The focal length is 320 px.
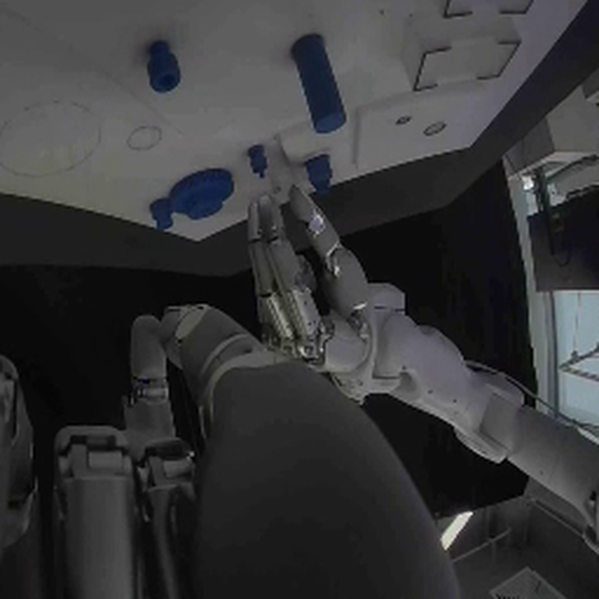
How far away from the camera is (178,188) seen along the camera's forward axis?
256 mm

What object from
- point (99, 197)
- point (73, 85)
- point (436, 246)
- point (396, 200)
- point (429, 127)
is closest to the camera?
point (73, 85)

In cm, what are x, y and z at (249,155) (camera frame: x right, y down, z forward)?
(-3.8, -9.8, 25.9)

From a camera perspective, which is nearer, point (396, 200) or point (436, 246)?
point (396, 200)

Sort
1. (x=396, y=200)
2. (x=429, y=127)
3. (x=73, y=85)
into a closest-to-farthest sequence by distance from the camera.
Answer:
(x=73, y=85)
(x=429, y=127)
(x=396, y=200)

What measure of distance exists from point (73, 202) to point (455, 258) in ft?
4.428

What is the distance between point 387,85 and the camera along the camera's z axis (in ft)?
0.735

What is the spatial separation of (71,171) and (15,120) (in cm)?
6.3

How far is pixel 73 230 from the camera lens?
23.6 cm

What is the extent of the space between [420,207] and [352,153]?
43.9cm

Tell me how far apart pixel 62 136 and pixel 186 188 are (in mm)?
121

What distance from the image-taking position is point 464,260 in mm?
1296

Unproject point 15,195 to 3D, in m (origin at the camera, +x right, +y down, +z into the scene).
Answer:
(-0.176, -0.069, 0.149)

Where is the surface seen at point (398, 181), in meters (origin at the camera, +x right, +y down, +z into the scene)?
(0.153, -0.146, 0.478)

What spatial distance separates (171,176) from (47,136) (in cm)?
11.7

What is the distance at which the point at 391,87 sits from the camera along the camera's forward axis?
0.752 feet

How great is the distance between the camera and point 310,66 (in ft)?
0.468

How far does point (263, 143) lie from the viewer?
0.257m

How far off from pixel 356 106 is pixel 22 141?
0.227m

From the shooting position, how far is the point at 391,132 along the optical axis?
0.292 m

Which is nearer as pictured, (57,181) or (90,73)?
(90,73)

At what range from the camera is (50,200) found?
0.586ft

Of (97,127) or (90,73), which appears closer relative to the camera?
(90,73)
